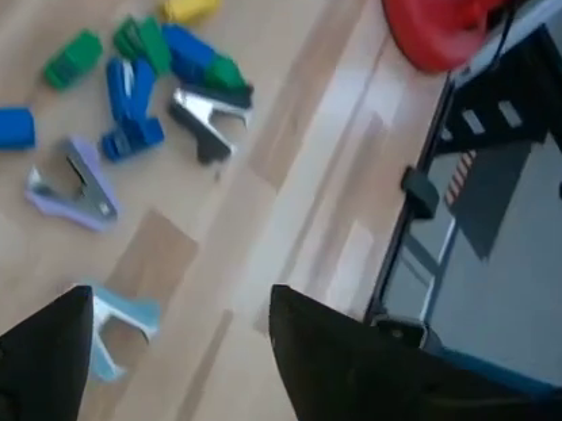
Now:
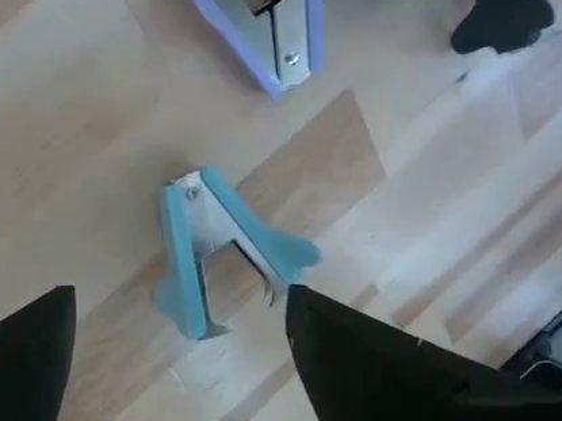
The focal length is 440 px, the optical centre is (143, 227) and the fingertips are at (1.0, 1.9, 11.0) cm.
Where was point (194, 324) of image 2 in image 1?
[106, 372]
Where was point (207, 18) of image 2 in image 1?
[46, 212]
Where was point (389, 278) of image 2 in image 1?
[237, 300]
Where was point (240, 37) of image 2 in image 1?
[73, 211]
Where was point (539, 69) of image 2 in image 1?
[262, 150]
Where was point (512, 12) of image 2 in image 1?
[213, 141]
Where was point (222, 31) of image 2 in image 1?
[60, 213]
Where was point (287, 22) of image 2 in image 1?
[94, 194]
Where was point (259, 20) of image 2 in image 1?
[79, 200]
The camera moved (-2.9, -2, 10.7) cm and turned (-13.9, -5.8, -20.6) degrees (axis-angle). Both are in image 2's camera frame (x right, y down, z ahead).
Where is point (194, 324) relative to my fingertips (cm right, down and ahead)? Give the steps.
In image 1: (106, 372)
Lens distortion: small
With the camera's turn undone = (106, 372) rotated by (13.9, 5.8, 20.6) degrees = (123, 249)
Disparity in y = 249 − 324 = -75 px
Pixels from centre = 249 − 227 = 22 px
Depth = (focal length × move down − pixels from centre × move ahead) / disparity = (440 × (-2) − 22 × 10.7) / (-75) = (-880 − 235.4) / (-75) = -1115.4 / (-75) = 14.9 cm
Right of the camera = (x − centre x) × depth / focal length = (194 − 143) × 14.9 / 440 = 1.7 cm
Down from the camera = (y − centre y) × depth / focal length = (324 − 227) × 14.9 / 440 = 3.3 cm
From the fingertips = (right, down, depth) − fingertips = (1.7, 3.3, 14.9) − (1.0, 1.9, 11.0) = (0.7, 1.4, 3.9) cm
Would the fingertips close on that exact spot? no
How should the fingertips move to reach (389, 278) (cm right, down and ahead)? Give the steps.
In image 1: (237, 300)
Lens distortion: small
With the camera's turn undone = (237, 300) rotated by (13.9, 5.8, 20.6) degrees = (268, 232)
Disparity in x = 268 − 389 = -121 px
Pixels from centre = 268 − 143 = 125 px
Depth = (focal length × move right − pixels from centre × move ahead) / disparity = (440 × (-2.9) − 125 × 10.7) / (-121) = (-1276 − 1337.5) / (-121) = -2613.5 / (-121) = 21.6 cm
Right of the camera = (x − centre x) × depth / focal length = (389 − 143) × 21.6 / 440 = 12.1 cm
Down from the camera = (y − centre y) × depth / focal length = (278 − 227) × 21.6 / 440 = 2.5 cm
From the fingertips = (right, down, depth) − fingertips = (12.1, 2.5, 21.6) − (1.0, 1.9, 11.0) = (11.1, 0.6, 10.6) cm
Would the fingertips close on that exact spot? no
